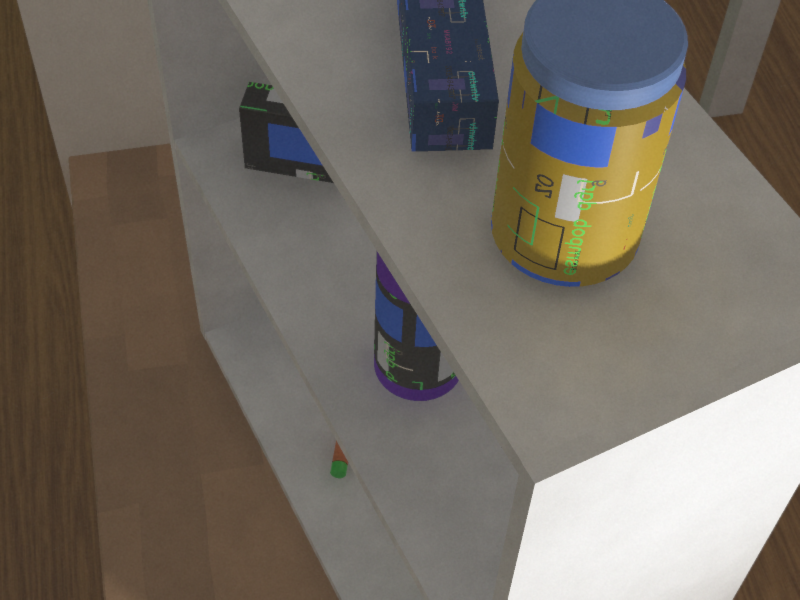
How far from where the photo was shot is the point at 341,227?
3.338ft

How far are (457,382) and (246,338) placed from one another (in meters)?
0.400

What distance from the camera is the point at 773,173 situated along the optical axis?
2.674 metres

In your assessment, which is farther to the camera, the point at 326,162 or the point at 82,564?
the point at 82,564

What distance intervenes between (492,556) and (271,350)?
476mm

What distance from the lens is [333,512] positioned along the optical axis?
1.176 metres

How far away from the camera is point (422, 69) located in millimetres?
678

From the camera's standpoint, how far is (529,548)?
25.07 inches

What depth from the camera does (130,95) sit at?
4.539 feet

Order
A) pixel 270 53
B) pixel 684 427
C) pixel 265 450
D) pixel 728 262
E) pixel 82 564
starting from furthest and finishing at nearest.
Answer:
pixel 82 564
pixel 265 450
pixel 270 53
pixel 728 262
pixel 684 427

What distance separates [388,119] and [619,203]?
0.167 m

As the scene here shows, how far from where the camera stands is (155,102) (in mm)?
1399

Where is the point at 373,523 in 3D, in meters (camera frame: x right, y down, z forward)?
(-0.024, 0.200, 1.171)

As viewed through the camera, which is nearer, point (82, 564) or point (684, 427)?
point (684, 427)

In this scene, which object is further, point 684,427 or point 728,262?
point 728,262

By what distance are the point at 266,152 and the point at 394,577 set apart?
38.8cm

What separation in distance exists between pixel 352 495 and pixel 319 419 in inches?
3.39

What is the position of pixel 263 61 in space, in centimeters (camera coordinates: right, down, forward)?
(-7.7, -13.4, 73.6)

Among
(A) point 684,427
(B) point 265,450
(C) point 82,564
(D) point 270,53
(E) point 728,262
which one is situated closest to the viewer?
(A) point 684,427

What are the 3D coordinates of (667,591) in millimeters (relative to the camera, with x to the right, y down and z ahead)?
(166, 181, 812)

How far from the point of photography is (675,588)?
815mm

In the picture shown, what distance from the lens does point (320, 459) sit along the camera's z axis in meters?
1.208

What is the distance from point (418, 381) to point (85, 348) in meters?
0.500
